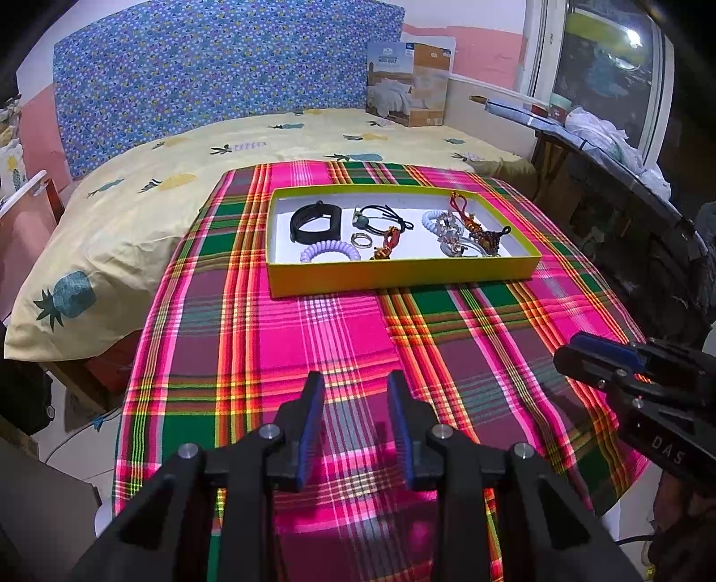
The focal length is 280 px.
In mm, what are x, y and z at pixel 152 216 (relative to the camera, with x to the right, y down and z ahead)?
(-410, -184, 426)

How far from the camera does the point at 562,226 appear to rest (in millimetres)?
1060

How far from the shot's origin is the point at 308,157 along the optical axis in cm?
68.1

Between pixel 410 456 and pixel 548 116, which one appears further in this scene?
pixel 548 116

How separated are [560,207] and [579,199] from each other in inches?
5.17

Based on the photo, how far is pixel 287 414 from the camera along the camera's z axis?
88mm

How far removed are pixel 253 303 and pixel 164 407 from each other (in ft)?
0.35

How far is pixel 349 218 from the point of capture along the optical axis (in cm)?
30.7

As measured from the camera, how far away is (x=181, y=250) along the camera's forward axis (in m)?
0.25

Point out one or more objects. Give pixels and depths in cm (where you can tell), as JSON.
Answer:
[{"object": "bed", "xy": [148, 179], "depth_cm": 58.0}, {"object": "black band", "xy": [316, 222]}, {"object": "small ring", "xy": [360, 241]}, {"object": "dark rack", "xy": [627, 188]}, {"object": "lilac coil tie", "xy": [330, 252]}, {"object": "black cord bracelet", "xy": [381, 215]}]

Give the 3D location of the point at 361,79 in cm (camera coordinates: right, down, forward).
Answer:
(4.3, -137.6, 123.3)

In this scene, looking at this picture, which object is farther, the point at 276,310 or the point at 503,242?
the point at 503,242

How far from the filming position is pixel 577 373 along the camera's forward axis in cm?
11.8

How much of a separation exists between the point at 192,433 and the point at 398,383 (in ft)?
0.42

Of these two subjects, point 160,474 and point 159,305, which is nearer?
point 160,474

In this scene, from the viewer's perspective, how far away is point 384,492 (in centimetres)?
12.5

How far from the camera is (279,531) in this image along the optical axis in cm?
10.4

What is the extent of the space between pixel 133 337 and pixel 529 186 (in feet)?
5.09
